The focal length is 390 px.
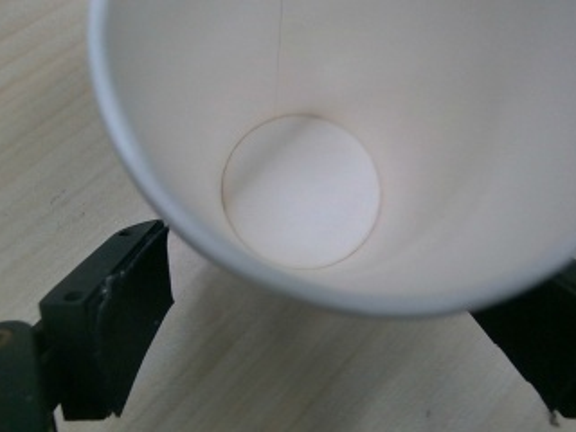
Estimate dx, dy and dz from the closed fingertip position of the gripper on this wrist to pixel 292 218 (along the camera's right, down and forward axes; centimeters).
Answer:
(-0.6, -0.5, 2.7)

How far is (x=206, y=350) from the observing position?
12.7 centimetres

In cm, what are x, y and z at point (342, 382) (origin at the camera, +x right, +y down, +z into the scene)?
(1.8, 5.5, 12.9)

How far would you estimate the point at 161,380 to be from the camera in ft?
0.404

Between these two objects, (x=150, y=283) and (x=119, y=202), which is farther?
(x=119, y=202)

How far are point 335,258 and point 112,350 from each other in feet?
0.284

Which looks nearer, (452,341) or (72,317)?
(72,317)

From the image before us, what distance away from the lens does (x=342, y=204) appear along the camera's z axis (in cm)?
14.3

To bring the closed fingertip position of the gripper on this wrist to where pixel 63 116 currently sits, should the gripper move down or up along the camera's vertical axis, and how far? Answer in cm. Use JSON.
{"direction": "up", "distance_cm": 4.3}

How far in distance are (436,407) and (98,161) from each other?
14.4cm

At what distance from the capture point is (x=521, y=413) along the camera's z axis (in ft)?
0.435

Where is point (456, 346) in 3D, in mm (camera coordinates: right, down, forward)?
(58, 45, 135)

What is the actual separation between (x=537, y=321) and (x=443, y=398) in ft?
0.233

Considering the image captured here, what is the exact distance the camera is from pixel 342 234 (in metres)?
0.140

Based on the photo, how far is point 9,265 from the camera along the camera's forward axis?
12.6 cm

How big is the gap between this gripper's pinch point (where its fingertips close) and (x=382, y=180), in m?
0.044

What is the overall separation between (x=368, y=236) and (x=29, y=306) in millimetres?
115

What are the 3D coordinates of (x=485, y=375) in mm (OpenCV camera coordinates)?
(67, 55, 134)

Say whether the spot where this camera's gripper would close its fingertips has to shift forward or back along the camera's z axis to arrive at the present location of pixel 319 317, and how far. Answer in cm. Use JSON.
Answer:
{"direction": "forward", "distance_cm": 2.0}

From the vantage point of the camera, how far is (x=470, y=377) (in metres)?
0.134

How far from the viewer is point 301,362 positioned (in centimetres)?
12.9

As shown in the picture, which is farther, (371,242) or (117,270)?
(371,242)

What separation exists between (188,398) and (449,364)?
8.8 cm

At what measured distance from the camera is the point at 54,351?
6.1cm
